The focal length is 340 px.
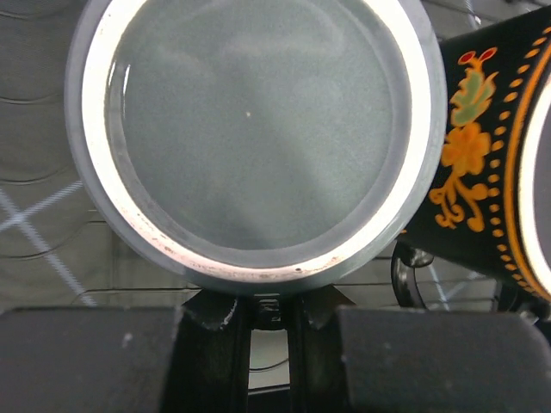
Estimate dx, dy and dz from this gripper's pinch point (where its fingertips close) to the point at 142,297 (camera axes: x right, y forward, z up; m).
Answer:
(-0.078, 0.055, -0.036)

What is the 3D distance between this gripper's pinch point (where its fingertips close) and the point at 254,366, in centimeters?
13.0

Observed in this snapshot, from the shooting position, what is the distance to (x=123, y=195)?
0.068 metres

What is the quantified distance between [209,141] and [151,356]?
44 mm

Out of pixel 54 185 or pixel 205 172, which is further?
pixel 54 185

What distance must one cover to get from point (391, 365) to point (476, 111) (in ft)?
0.349

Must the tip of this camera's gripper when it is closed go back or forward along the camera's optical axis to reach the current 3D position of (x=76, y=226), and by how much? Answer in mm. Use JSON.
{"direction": "forward", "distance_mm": 36}

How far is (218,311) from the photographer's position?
0.076 m

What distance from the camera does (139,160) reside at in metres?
0.067

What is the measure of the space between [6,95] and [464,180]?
0.683 ft

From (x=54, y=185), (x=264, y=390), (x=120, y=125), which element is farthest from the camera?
(x=264, y=390)

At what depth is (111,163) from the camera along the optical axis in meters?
0.066

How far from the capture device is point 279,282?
0.255 feet

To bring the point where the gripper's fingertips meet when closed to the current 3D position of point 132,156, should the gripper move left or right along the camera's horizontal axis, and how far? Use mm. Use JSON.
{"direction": "left", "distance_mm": 25}

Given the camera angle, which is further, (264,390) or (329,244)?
(264,390)

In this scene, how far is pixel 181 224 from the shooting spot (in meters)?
0.073

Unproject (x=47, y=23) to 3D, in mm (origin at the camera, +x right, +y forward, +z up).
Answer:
(-112, 164, 91)

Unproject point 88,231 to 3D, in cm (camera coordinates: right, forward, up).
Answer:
(-10.5, 18.8, -1.3)

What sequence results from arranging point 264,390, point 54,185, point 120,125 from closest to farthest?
point 120,125 < point 54,185 < point 264,390

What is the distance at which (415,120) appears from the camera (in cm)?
7.1

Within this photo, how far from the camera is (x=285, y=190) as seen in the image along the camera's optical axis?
7.2 cm

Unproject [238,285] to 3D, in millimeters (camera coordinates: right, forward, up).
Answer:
(-9, 78, -18)

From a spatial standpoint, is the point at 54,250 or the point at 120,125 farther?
the point at 54,250

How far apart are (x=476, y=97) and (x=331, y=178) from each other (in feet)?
0.239

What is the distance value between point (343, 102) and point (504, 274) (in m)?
0.093

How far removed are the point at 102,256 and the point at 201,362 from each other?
167mm

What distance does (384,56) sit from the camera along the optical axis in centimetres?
6.7
